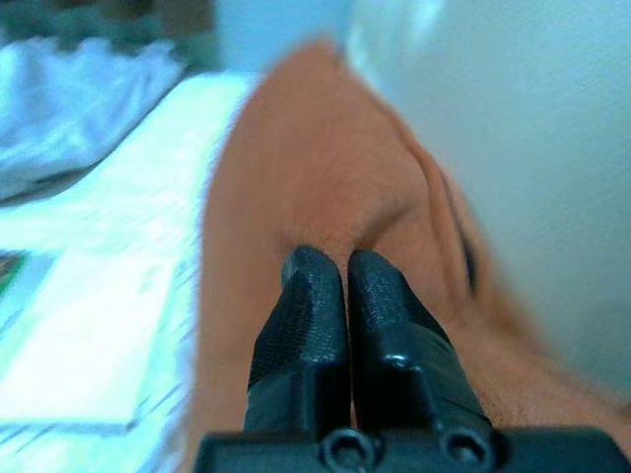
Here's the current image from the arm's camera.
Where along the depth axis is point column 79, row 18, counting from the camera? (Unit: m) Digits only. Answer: 0.947
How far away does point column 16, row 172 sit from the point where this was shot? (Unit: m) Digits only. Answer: 0.528
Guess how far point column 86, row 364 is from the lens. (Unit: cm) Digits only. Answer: 37.0
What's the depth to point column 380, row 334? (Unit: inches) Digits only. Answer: 2.6
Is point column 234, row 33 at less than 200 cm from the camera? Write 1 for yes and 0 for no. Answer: 1
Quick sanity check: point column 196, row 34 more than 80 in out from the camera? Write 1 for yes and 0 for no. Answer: 0
